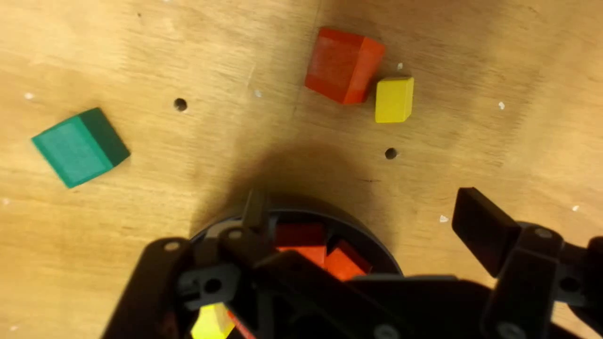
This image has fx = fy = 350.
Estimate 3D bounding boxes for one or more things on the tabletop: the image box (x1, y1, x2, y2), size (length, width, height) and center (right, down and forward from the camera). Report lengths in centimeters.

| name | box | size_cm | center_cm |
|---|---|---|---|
| green block | [32, 108, 130, 188] | [4.0, 3.9, 2.8] | [-14.8, -1.7, 24.0] |

